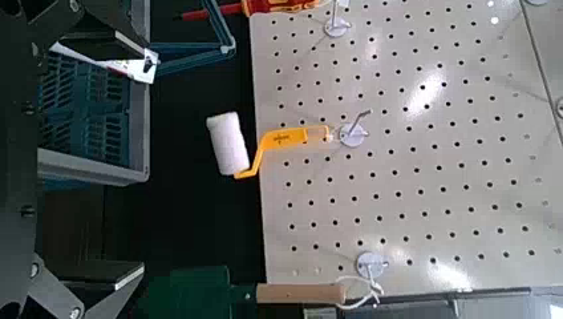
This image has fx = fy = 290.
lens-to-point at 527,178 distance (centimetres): 36.3
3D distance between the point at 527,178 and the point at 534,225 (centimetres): 5.8
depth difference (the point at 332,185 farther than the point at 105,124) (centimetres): 5.9
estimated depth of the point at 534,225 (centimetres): 35.2
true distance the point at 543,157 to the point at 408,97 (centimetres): 18.3
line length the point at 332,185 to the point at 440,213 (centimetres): 14.1
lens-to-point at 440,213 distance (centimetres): 36.8
